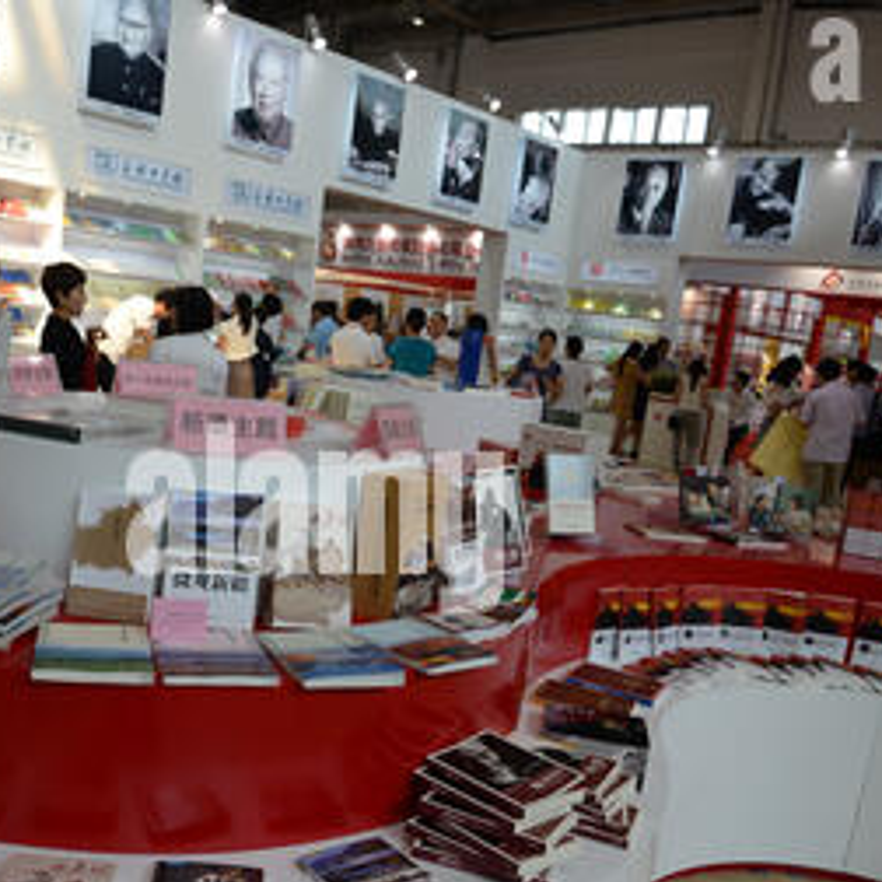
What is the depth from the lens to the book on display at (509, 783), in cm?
199.8
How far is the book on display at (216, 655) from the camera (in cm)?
185.2
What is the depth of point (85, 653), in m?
1.777
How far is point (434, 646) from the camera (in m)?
2.137
